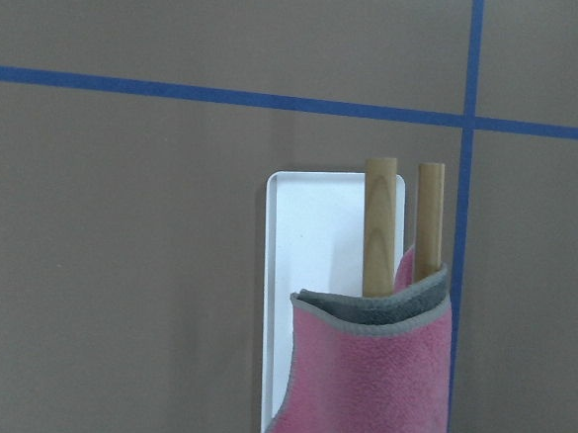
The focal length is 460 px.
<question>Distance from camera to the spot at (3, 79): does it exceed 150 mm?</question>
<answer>yes</answer>
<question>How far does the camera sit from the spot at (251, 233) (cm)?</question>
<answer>It's about 33.8 cm away.</answer>
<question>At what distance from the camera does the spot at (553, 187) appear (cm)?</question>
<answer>Roughly 38.4 cm from the viewpoint.</answer>
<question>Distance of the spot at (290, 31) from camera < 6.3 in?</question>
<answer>no</answer>
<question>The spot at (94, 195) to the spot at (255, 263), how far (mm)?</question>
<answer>Looks like 121 mm.</answer>
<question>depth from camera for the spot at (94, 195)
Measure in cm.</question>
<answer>Looks like 31.7 cm.</answer>
